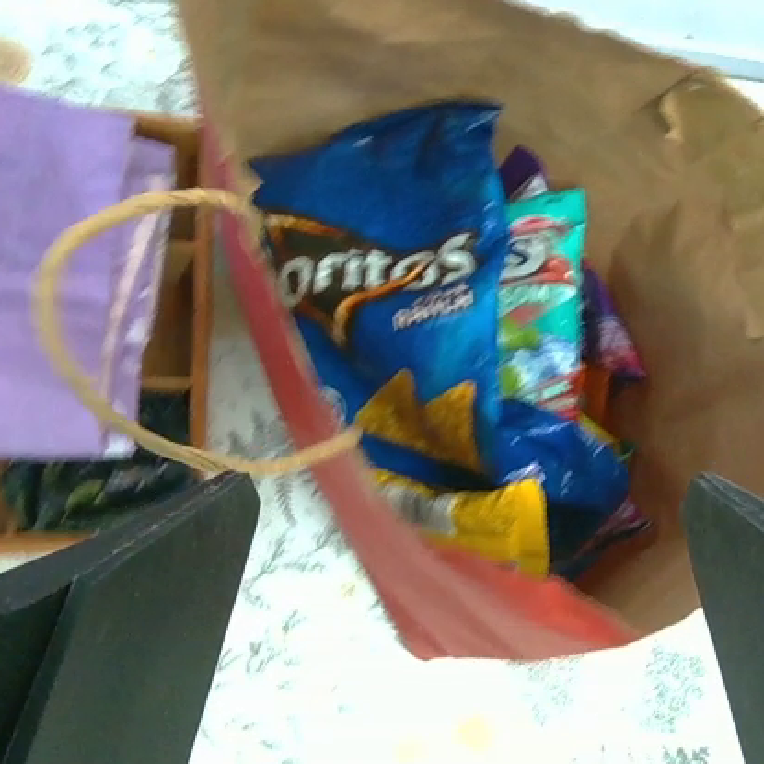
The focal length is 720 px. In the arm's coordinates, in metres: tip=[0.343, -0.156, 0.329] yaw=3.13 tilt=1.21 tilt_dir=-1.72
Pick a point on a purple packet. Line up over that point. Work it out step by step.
Purple packet: pixel (610, 348)
Spot straight below the gripper: (303, 581)
Offset right in the picture ≈ 0.153 m
Offset up in the picture ≈ 0.127 m
Picture right, in the arm's axes = (cos(yaw), sin(yaw)) = (cos(3.13), sin(3.13)) = (-1.000, 0.012)
Picture up, in the arm's axes = (-sin(yaw), cos(yaw)) = (-0.012, -1.000)
Move = offset right * picture right + offset up * picture up = 0.153 * (-1.000, 0.012) + 0.127 * (-0.012, -1.000) = (-0.155, -0.125) m
Goal = tip + move = (0.343, -0.156) + (-0.155, -0.125) = (0.188, -0.281) m
Distance to move = sqrt((-0.155)^2 + (-0.125)^2) = 0.199 m
Lined up already (within 0.02 m)? 0.199 >= 0.02, so no
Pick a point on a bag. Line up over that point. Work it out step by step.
Bag: pixel (711, 238)
Spot straight below the gripper: (303, 581)
Offset right in the picture ≈ 0.176 m
Offset up in the picture ≈ 0.165 m
Picture right, in the arm's axes = (cos(yaw), sin(yaw)) = (cos(3.13), sin(3.13)) = (-1.000, 0.012)
Picture up, in the arm's axes = (-sin(yaw), cos(yaw)) = (-0.012, -1.000)
Move = offset right * picture right + offset up * picture up = 0.176 * (-1.000, 0.012) + 0.165 * (-0.012, -1.000) = (-0.178, -0.163) m
Goal = tip + move = (0.343, -0.156) + (-0.178, -0.163) = (0.165, -0.319) m
Distance to move = sqrt((-0.178)^2 + (-0.163)^2) = 0.241 m
Lined up already (within 0.02 m)? 0.241 >= 0.02, so no
